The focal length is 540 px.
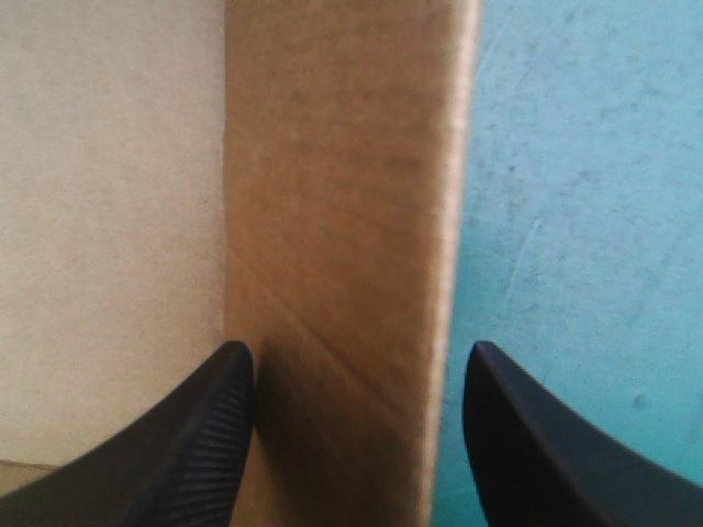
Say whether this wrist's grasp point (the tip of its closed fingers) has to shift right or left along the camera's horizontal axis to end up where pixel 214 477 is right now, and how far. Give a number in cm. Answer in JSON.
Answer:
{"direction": "left", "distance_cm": 2.5}

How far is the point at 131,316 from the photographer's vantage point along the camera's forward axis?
17.5cm

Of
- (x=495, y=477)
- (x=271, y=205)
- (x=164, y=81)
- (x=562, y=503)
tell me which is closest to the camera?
(x=562, y=503)

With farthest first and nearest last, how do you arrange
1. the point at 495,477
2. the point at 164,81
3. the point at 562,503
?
the point at 164,81, the point at 495,477, the point at 562,503

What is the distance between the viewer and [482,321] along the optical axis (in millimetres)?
174

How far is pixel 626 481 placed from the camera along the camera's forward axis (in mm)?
69

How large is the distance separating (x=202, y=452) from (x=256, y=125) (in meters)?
0.080

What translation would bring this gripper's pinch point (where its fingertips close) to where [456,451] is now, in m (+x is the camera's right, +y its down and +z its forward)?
(0.034, 0.039, 0.059)

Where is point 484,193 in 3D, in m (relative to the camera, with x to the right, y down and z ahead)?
(0.042, -0.014, 0.168)

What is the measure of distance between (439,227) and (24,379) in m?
0.165

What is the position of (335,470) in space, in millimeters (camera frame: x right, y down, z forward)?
(-3, 43, 101)

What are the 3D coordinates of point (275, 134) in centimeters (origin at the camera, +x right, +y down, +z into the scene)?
(-1.7, -2.4, 12.6)

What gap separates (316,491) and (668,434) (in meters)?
0.132

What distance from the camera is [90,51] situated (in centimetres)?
16.3

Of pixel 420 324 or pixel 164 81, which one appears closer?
pixel 420 324

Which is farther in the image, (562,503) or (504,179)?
(504,179)

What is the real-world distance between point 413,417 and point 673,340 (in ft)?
0.437

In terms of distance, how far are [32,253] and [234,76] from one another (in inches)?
3.40

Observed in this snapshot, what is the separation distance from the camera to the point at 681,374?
0.576ft

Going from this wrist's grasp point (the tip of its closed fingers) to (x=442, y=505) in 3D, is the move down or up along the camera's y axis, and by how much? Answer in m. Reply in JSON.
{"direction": "down", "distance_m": 0.058}

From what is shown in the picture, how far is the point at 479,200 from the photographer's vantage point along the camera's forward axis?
16.8 centimetres

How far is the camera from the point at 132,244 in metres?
0.172

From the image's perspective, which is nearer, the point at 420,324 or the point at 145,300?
the point at 420,324

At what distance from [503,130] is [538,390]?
92 millimetres

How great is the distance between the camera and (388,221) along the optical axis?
0.274 feet

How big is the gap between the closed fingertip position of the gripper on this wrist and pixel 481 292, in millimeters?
66

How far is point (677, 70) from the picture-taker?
162 mm
